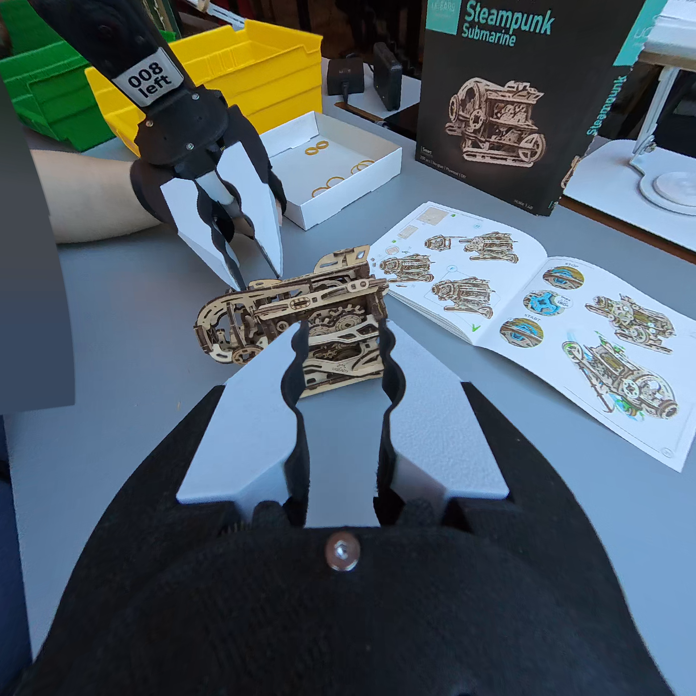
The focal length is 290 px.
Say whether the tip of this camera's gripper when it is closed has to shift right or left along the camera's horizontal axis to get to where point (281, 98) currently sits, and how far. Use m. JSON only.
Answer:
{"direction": "left", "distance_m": 0.097}

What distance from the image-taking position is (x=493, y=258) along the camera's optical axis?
0.291 meters

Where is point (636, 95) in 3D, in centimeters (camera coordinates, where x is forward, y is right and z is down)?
(172.2, 169.8, -148.7)

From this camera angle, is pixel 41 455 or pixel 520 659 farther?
pixel 41 455

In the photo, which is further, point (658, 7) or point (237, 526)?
point (658, 7)

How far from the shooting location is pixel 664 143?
2.627 feet

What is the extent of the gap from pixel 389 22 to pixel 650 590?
8.987 feet

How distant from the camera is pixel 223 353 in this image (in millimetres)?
199

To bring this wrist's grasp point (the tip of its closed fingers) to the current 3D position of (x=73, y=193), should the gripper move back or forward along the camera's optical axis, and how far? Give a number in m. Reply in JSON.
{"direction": "forward", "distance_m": 0.165}

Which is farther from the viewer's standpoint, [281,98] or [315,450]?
[281,98]

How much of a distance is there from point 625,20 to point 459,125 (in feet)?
0.497

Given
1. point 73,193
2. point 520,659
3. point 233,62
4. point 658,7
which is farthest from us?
point 233,62

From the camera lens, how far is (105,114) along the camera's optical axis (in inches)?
17.81

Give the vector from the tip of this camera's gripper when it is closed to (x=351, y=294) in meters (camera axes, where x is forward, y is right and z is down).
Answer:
(0.043, 0.004, -0.023)

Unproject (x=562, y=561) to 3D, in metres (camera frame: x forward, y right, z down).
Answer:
(0.052, 0.038, 0.038)

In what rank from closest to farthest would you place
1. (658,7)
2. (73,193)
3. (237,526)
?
(237,526) < (658,7) < (73,193)

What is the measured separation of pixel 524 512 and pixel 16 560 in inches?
13.78

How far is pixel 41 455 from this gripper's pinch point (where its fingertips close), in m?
0.274

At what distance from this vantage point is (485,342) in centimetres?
25.1

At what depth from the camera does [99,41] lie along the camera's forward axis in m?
0.166

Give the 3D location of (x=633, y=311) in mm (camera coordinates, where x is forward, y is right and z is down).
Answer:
(255, 250, -31)

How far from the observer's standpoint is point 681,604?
0.160m

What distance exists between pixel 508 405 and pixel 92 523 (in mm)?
313

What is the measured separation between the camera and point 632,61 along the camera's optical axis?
217 millimetres

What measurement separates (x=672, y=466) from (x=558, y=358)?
0.094 m

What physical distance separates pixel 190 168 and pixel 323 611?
0.274m

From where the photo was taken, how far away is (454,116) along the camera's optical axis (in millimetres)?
337
